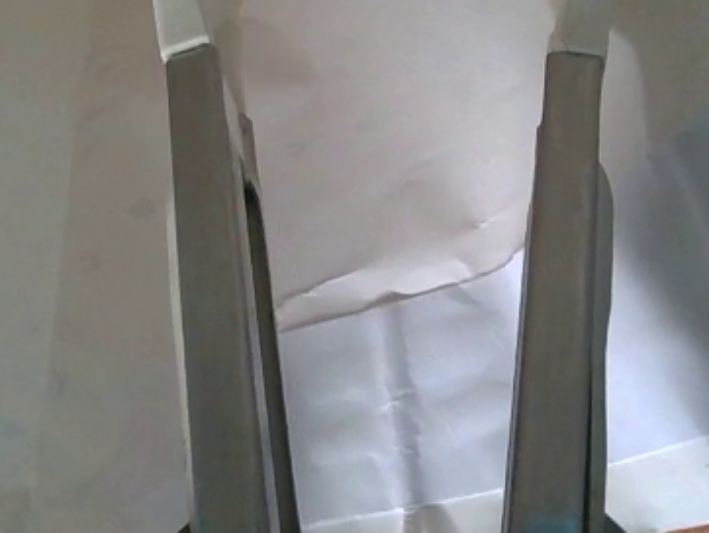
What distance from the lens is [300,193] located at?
0.253 metres

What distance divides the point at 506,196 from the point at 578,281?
0.432 feet

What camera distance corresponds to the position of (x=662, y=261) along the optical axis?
190 mm

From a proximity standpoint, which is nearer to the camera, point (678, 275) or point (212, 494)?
point (212, 494)

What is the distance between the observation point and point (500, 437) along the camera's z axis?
23.6cm

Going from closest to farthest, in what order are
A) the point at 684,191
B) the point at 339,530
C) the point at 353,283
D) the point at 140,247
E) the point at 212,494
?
1. the point at 212,494
2. the point at 684,191
3. the point at 353,283
4. the point at 339,530
5. the point at 140,247

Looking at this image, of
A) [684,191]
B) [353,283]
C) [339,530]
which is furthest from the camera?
[339,530]

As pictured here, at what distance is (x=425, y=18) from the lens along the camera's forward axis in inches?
8.89

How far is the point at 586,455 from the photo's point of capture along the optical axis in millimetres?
81

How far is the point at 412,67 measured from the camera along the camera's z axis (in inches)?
9.04

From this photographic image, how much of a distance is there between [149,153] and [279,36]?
0.289 ft

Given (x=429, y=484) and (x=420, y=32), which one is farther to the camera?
(x=429, y=484)

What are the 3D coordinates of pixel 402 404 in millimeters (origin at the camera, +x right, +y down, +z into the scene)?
(16, 46, 253)

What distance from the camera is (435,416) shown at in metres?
0.247

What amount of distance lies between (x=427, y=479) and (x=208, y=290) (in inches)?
7.08

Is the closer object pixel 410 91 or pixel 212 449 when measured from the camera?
pixel 212 449

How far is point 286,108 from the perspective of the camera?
25.1 cm

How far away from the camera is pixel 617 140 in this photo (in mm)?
191

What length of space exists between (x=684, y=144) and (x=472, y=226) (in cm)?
6.6

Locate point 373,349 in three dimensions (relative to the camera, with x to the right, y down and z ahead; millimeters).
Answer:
(6, 28, 254)

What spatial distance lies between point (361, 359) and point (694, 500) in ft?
0.363

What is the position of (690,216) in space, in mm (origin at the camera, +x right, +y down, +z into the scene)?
(82, -12, 183)

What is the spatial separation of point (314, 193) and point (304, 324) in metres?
0.046
